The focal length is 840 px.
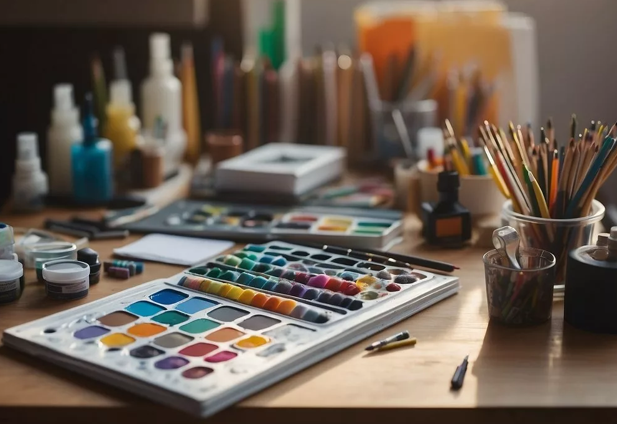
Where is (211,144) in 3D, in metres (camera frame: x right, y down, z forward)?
(-0.18, -0.12, 1.57)

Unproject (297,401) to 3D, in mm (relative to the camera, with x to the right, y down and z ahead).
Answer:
(-9, 157, 701)

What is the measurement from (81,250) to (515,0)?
1646 mm

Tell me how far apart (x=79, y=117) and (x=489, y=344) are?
0.90m

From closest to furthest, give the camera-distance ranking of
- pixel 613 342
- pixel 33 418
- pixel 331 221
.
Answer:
pixel 33 418, pixel 613 342, pixel 331 221

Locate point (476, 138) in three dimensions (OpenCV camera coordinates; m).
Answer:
(0.30, -0.13, 1.55)

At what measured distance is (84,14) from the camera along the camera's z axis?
1.34 m

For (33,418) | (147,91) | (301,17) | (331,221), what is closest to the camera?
(33,418)

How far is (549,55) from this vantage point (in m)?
2.34

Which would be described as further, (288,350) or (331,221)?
(331,221)

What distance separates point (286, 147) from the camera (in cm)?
155

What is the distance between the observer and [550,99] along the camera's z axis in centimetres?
236

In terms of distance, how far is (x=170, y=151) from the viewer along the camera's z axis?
5.16 ft

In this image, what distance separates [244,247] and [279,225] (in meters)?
0.10

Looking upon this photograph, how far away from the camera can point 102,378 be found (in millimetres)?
728

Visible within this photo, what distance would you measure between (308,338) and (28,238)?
526 mm

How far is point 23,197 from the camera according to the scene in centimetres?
131

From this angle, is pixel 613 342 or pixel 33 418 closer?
pixel 33 418

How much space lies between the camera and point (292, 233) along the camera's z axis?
3.76 ft

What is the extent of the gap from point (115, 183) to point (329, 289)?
27.7 inches

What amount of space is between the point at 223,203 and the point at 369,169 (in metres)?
0.40

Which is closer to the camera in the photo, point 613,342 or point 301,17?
point 613,342

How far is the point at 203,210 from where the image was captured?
129 cm
